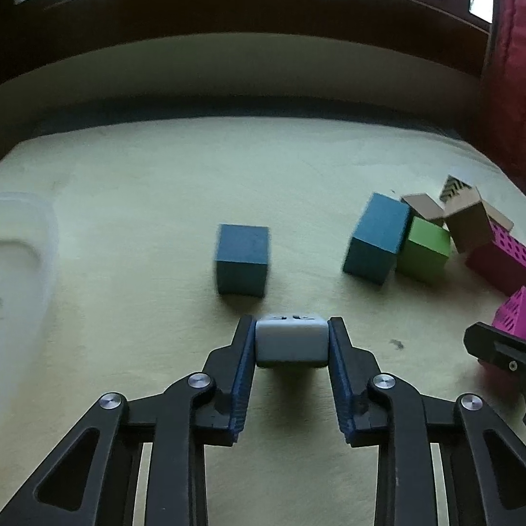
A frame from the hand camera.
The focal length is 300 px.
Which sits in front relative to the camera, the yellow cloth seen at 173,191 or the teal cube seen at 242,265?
the teal cube
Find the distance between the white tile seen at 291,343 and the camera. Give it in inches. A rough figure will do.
4 inches
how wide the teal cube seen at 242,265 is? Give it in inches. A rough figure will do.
1 inch
